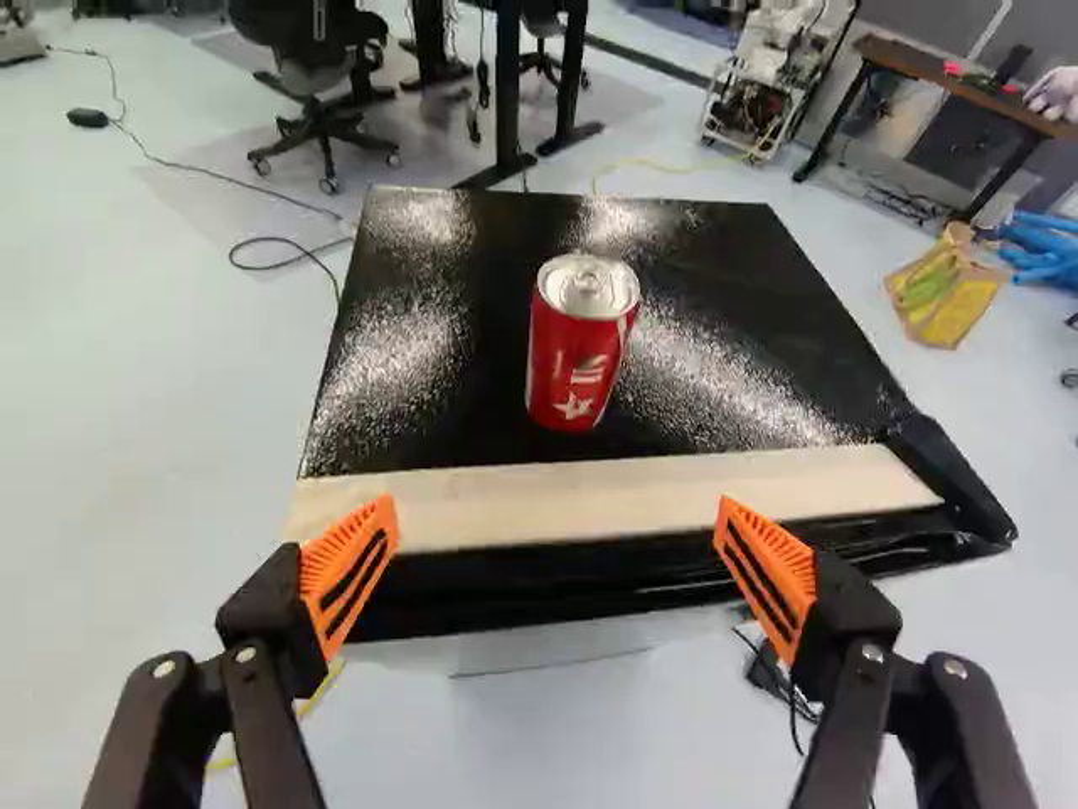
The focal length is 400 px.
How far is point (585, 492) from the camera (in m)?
0.258
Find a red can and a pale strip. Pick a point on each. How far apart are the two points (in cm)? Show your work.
Red can: pixel (585, 295), depth: about 20.8 cm
Pale strip: pixel (480, 506), depth: about 24.6 cm
Difference in the image plane: about 13.2 cm
Depth difference = 24.6 - 20.8 = 3.8 cm
Straight-line distance = sqrt(difference in the image plane^2 + depth difference^2) = sqrt(13.2^2 + 3.8^2) = 13.7 cm
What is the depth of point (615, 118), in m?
2.650
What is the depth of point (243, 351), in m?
1.239
